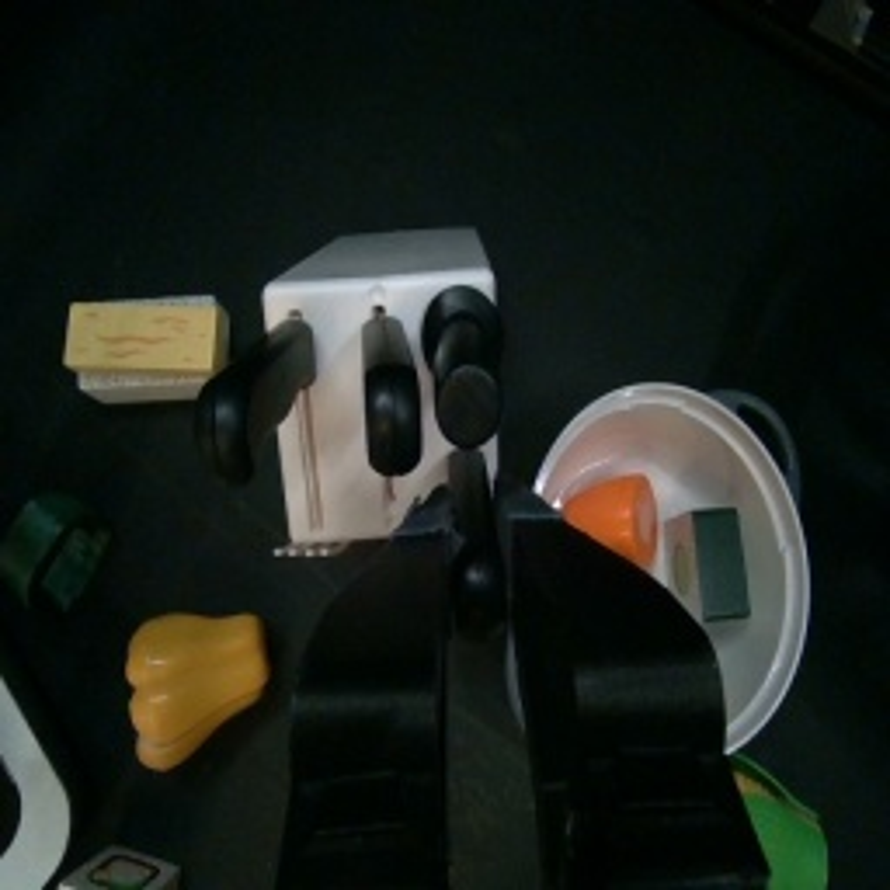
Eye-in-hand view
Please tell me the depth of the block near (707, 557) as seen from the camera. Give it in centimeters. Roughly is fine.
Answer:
Roughly 25 centimeters from the viewpoint.
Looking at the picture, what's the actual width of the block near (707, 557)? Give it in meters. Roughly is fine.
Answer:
Looks like 0.04 meters.
